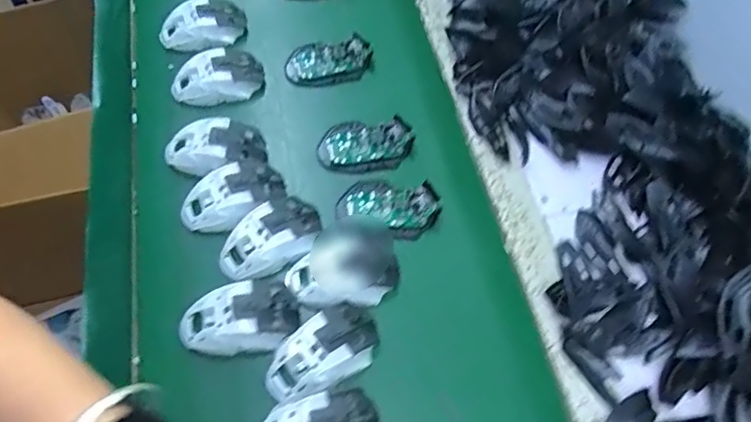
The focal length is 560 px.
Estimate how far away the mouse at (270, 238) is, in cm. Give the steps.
Opposite edges: (221, 270), (315, 208)
True size ≈ 12.1 cm
Apparent size = √((315 - 221)² + (270 - 208)²) = 113 px
Distance from the camera = focal length × true size / apparent size = 560 × 12.1 / 113 = 60.0 cm
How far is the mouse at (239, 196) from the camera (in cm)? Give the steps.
Opposite edges: (185, 226), (275, 169)
True size ≈ 11.9 cm
Apparent size = √((275 - 185)² + (226 - 169)²) = 107 px
Distance from the camera = focal length × true size / apparent size = 560 × 11.9 / 107 = 62.3 cm
